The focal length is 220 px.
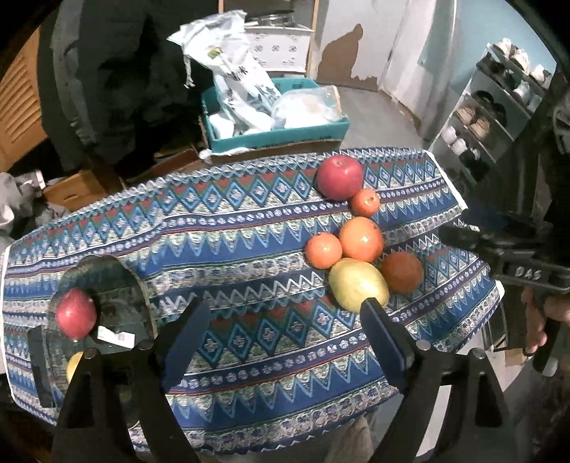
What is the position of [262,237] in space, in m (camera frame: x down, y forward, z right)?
(-0.004, 0.304, -0.029)

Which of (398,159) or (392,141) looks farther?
(392,141)

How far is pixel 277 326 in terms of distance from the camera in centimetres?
25.0

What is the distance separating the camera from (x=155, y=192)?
30.5 cm

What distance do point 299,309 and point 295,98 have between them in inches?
18.36

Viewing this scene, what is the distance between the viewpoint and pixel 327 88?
0.405 meters

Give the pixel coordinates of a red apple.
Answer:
[77,313]

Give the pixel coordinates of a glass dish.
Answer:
[118, 285]

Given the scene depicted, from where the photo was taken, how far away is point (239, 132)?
19.02 inches

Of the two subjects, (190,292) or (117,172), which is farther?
(117,172)

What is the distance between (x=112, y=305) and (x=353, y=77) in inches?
74.94

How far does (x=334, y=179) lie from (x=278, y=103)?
0.984 ft

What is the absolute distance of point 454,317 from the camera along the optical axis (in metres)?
0.259

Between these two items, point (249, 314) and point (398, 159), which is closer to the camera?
point (249, 314)

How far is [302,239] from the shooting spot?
31.4 cm

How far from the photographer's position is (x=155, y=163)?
0.666 meters

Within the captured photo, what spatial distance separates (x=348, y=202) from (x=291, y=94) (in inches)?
12.18

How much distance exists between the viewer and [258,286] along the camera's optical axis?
0.889 ft

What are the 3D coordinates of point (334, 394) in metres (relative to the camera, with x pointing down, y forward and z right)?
(0.181, 0.205, 0.060)
